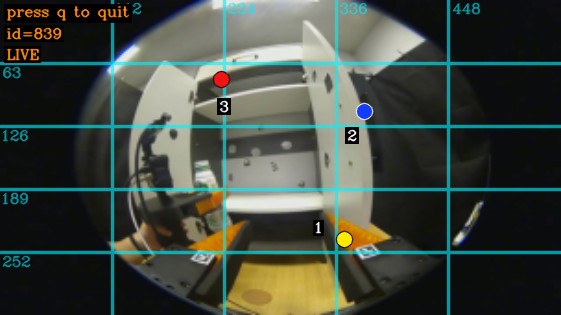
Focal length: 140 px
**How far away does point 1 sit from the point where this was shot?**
It's about 3.5 in away.

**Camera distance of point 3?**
19.7 in.

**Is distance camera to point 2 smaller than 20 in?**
no

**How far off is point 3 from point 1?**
28.4 in or so.

